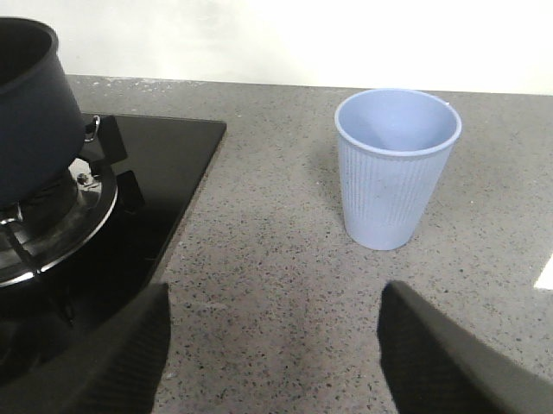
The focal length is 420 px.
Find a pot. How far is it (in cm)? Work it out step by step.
Position in the image: (41, 120)
Edge pixels: (42, 23), (42, 185)
Apparent size = 185 - 23 = 162 px
Actual size ≈ 12.1 cm
Distance = focal length * actual size / apparent size = 420 * 12.1 / 162 = 31.4 cm
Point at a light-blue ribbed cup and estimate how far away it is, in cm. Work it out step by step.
Position in the image: (400, 134)
Edge pixels: (347, 231), (413, 90)
Apparent size = sqrt((413 - 347)^2 + (231 - 90)^2) = 156 px
Actual size ≈ 11.8 cm
Distance = focal length * actual size / apparent size = 420 * 11.8 / 156 = 31.8 cm
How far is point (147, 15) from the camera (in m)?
0.520
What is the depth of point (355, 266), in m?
0.327
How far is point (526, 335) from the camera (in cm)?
28.2
